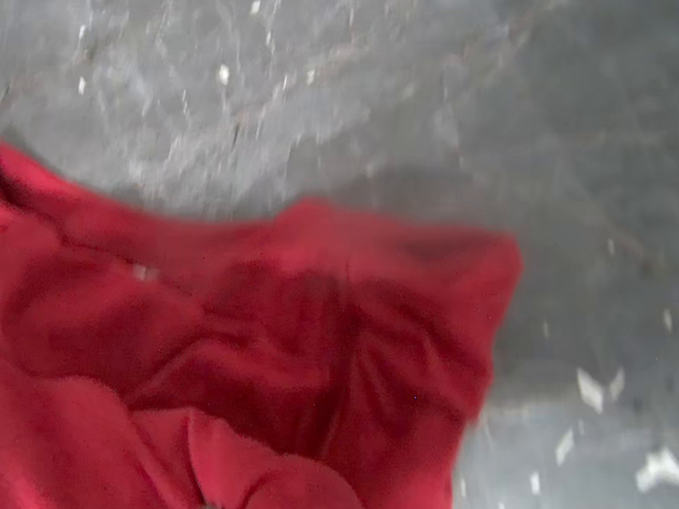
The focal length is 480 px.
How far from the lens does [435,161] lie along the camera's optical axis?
0.542ft

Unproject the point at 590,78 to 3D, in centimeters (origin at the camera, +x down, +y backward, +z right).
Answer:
(-4.9, -15.8, 7.2)

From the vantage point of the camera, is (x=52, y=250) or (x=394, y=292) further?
(x=52, y=250)

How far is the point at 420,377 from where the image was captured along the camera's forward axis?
0.151m

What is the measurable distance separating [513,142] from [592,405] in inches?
2.99

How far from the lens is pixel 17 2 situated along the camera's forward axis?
213 millimetres

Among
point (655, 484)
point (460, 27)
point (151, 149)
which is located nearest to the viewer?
point (655, 484)

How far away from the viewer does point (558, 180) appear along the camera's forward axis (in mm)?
157

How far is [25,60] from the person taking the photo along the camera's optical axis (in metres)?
0.208

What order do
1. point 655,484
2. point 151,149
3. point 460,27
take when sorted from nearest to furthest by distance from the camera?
point 655,484, point 460,27, point 151,149

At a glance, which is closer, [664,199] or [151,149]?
[664,199]

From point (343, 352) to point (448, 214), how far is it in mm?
54

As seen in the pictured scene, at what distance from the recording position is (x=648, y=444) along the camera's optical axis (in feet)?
0.483

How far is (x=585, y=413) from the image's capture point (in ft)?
0.495

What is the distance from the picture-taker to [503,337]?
0.157 metres

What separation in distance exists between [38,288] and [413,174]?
153 millimetres

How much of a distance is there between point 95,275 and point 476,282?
0.141m

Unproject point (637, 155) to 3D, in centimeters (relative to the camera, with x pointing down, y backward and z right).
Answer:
(-2.6, -15.4, 8.3)

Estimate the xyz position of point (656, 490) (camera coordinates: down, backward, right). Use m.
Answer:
(0.060, -0.146, 0.084)

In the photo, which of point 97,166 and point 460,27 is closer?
point 460,27

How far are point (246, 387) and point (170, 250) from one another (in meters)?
0.061

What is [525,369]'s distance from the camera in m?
0.155

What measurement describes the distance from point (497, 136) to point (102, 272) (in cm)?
15.1
